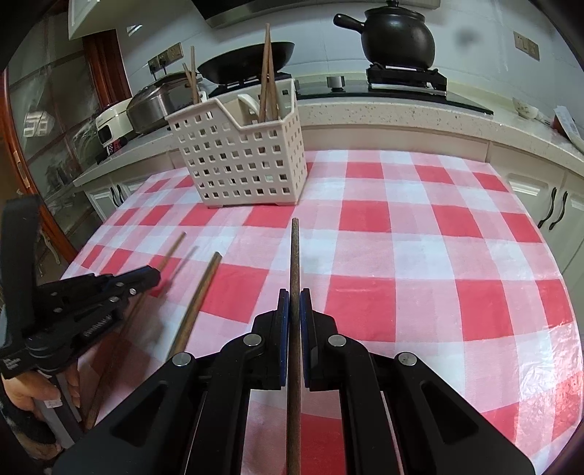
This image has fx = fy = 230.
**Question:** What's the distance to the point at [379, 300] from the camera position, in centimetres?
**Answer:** ~16.3 cm

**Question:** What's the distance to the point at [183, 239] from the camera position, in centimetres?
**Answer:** ~26.7 cm

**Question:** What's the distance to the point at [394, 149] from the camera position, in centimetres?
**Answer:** ~35.2 cm

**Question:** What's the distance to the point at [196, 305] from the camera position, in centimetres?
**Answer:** ~18.4 cm

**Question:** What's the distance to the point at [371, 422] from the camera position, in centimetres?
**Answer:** ~4.2 cm

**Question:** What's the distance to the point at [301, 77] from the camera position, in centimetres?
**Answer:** ~74.2 cm

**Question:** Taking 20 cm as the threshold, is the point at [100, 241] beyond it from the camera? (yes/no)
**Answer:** Yes

